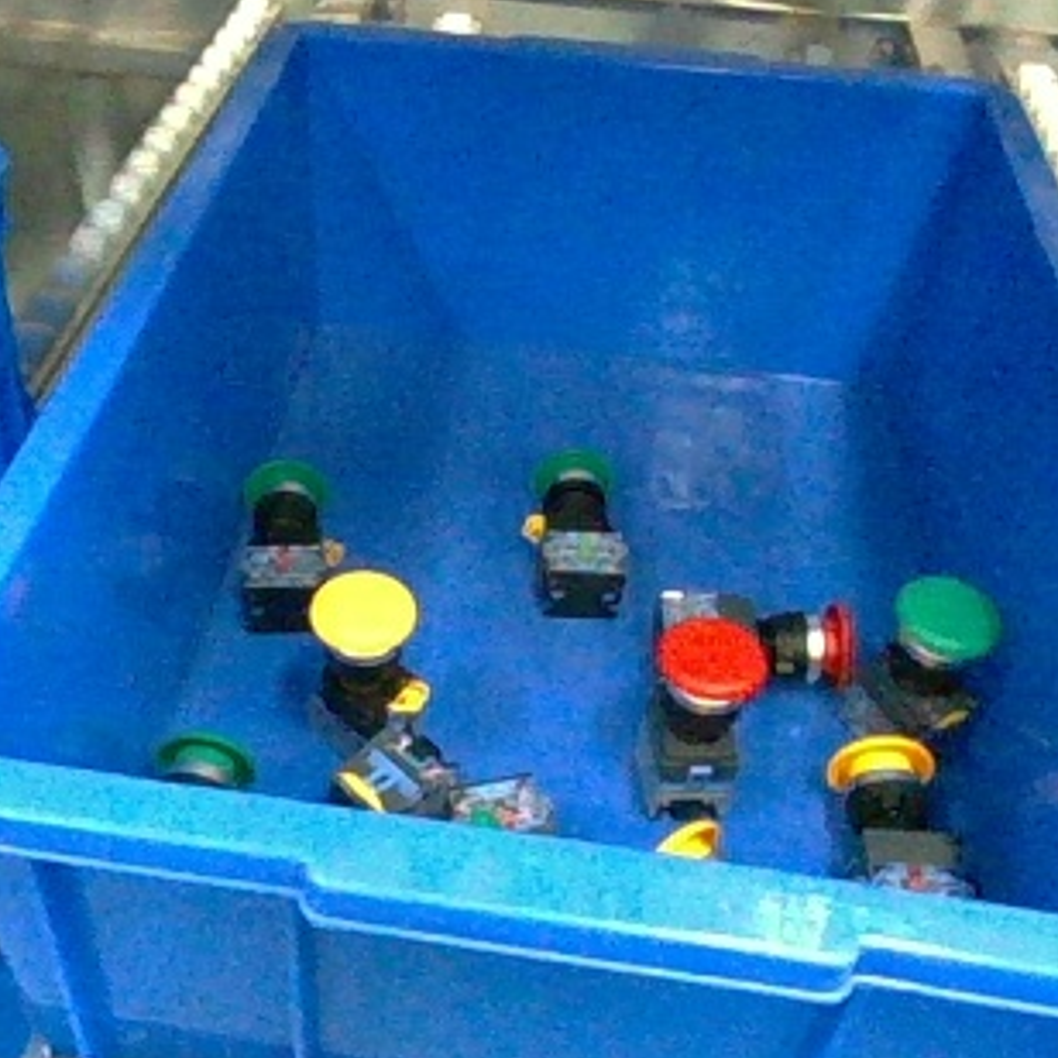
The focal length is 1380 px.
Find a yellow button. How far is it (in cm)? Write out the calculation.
Position in the image: (362, 609)
Opposite edges: (310, 616), (417, 616)
Size in pixels = 417 − 310 = 107 px
Real size ≈ 4.1 cm
Depth = focal length × real size ÷ size in pixels = 1380 × 4.1 ÷ 107 = 52.9 cm
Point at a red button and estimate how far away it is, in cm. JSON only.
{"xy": [705, 661], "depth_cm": 51.9}
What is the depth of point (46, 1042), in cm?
42.1
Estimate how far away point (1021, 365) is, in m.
0.53
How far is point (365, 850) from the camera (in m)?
0.32
